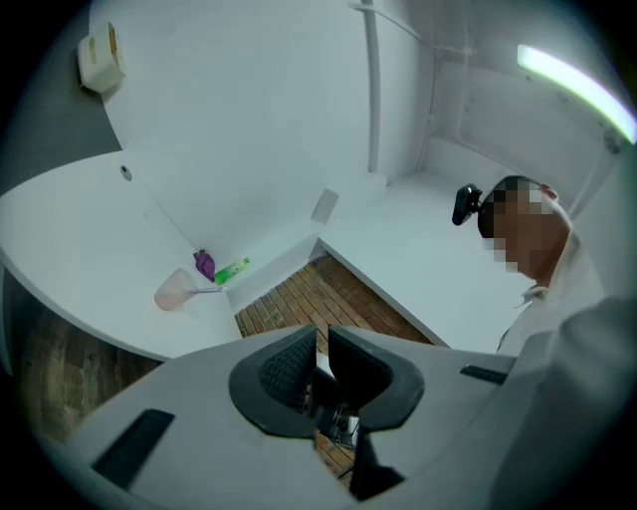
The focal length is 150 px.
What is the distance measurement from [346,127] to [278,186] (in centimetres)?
55.4

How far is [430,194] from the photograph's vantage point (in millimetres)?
1125

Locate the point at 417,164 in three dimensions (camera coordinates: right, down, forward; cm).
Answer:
(110.3, -99.7, 136.2)

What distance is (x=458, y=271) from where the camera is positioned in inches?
25.51

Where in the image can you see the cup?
(174,292)

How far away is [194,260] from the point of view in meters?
0.545

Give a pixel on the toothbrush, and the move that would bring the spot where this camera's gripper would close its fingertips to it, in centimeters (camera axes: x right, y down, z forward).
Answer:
(205, 291), offset (-26.9, 3.3, 18.3)

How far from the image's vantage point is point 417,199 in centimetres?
108.7

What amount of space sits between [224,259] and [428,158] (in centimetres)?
215.7

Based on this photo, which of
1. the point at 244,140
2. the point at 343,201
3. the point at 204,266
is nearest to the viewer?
the point at 244,140

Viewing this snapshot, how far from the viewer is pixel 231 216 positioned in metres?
0.655

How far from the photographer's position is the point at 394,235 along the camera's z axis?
0.871 meters

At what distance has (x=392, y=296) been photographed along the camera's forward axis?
64.1 centimetres

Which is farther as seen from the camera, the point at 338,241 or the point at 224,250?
the point at 338,241

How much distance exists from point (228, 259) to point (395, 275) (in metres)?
0.896

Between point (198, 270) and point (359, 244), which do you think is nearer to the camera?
point (198, 270)

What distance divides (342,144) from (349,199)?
1.144 feet

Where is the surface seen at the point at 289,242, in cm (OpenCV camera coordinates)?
(-17.5, -6.6, 86.9)

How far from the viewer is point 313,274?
3.069ft
